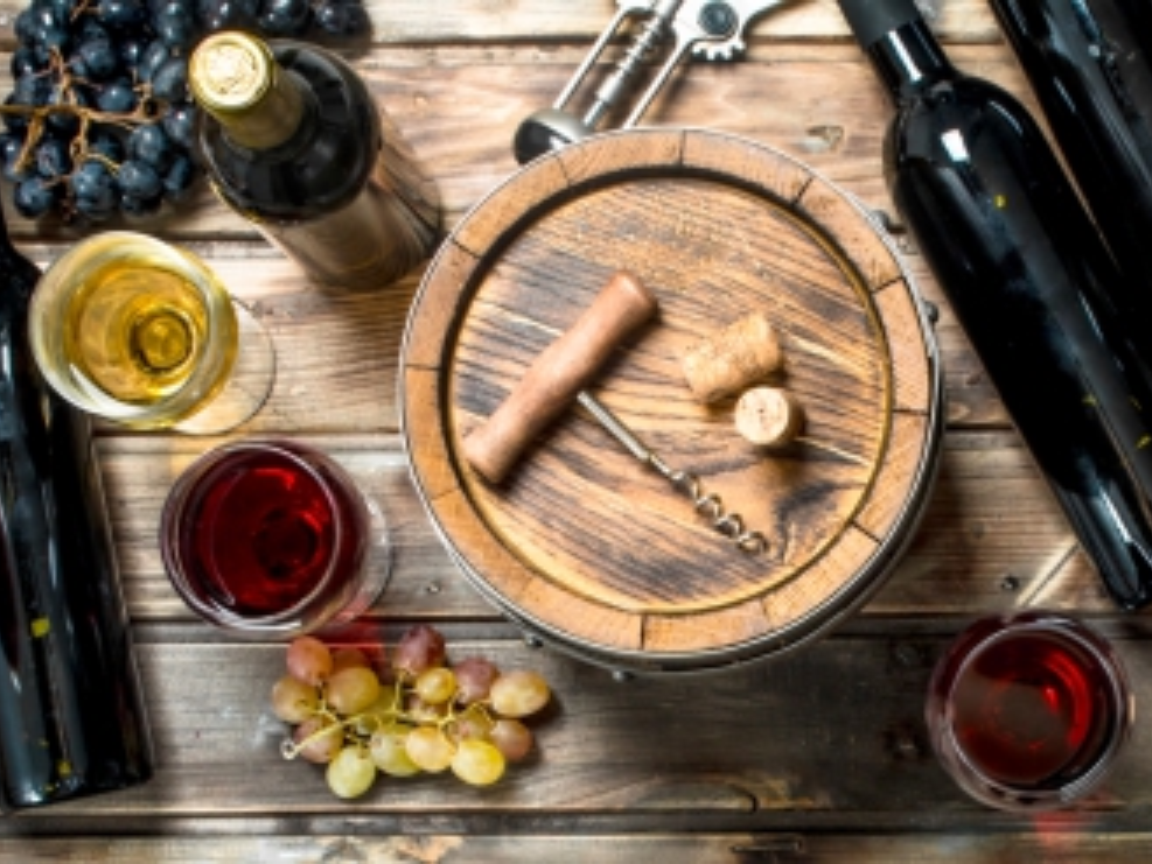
[request] how far is it the bunch of green grapes at column 404, row 711 to the glass of white wine at column 148, row 337
Answer in centimeters. A rough figure will do. Return JSON.
[reply] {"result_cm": 18}
[request] how far is it the dark wine bottle at column 15, row 491 to the wooden barrel at column 611, row 501
Answer in centimeters. A rough figure will do. Return JSON.
[reply] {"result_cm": 24}
[request] how far is it the point at column 607, row 397 to the point at column 982, row 169
Answer in centimeters. A rough figure will do. Return JSON.
[reply] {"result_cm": 16}
[request] how far is it the point at column 996, row 246 to the point at column 155, row 288
Answer in centimeters. A rough figure will do. Return JSON.
[reply] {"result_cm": 33}
[request] Work out how far the wooden barrel at column 611, row 501 is from the camera's viewpoint. Answer in centimeters. A rough figure will do. Return JSON.
[reply] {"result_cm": 97}
[request] At what distance from the camera does the point at column 607, row 397 appear (centimeters)? A rough figure will do. Return JSON.
[reply] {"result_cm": 97}
